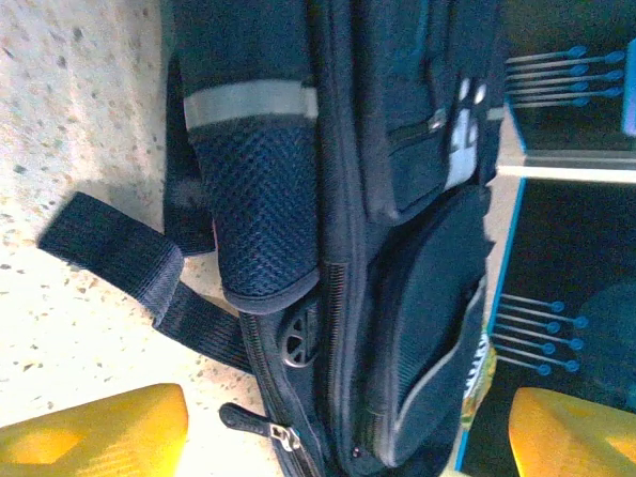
**If air were blown at the dark strap at (91, 235) from the photo's middle outward, which way would the dark strap at (91, 235) be pushed, left or right?**
left

**Should an alarm that triggers when the dark strap at (91, 235) is left of the gripper in the camera view stay silent?**
no

